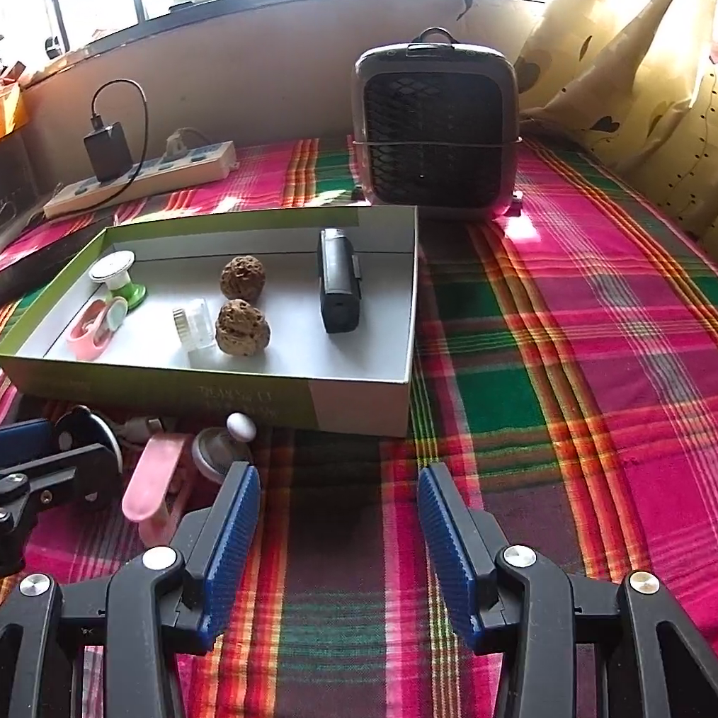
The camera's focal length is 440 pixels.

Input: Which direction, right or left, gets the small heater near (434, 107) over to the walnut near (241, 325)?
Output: left
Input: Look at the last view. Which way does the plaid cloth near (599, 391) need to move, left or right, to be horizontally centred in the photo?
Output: left
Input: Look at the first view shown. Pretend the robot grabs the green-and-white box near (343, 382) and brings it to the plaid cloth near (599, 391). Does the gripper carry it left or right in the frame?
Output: right
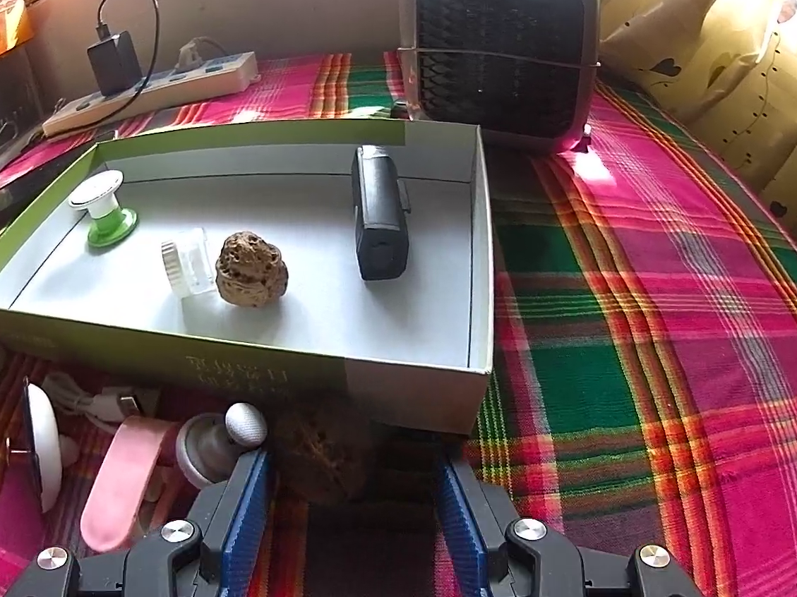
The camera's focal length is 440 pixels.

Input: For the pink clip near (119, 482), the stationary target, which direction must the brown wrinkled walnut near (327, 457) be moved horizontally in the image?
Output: left
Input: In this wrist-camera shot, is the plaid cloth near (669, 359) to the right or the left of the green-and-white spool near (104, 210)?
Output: right
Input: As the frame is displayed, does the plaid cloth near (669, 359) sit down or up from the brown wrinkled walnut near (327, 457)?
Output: up
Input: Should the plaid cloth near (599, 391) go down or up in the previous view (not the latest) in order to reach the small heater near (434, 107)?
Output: up
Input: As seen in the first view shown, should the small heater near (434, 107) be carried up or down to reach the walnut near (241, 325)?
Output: down
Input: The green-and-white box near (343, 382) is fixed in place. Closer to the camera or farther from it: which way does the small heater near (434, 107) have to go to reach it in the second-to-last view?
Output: closer
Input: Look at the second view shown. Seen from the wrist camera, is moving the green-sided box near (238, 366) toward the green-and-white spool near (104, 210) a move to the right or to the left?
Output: left
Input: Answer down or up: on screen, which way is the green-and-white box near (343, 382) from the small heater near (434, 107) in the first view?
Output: down
